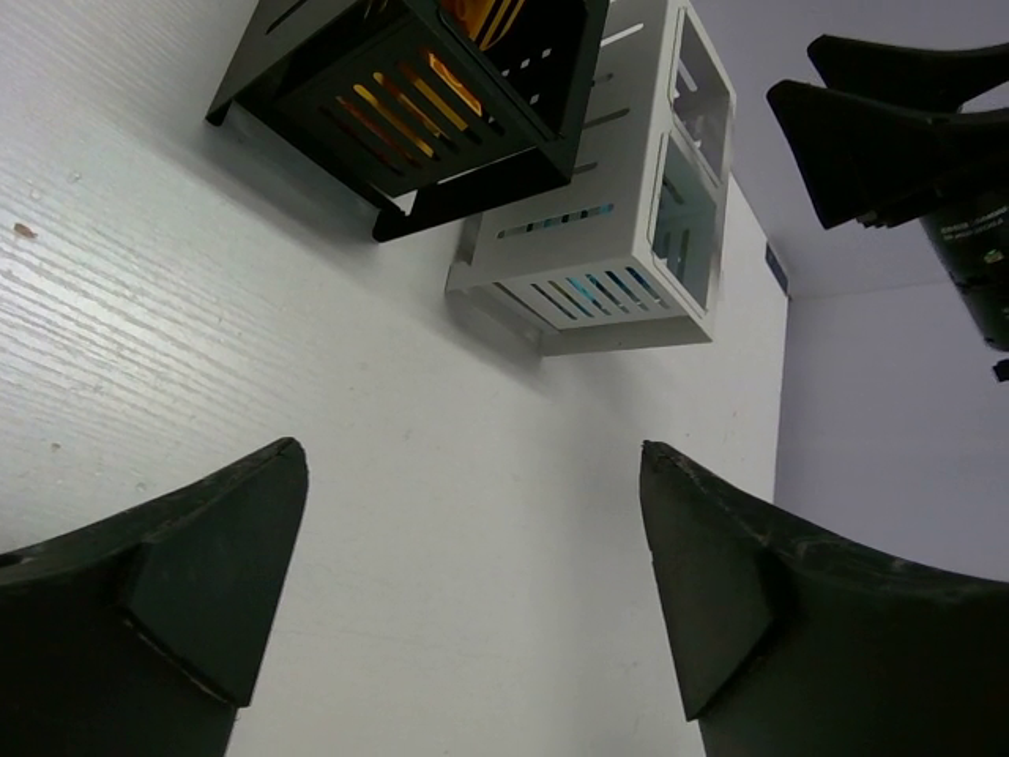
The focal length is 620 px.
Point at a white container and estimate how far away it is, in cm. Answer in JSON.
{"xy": [601, 264], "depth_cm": 31.7}
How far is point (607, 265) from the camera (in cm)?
31.9
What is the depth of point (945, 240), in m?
0.333
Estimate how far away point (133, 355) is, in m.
0.250
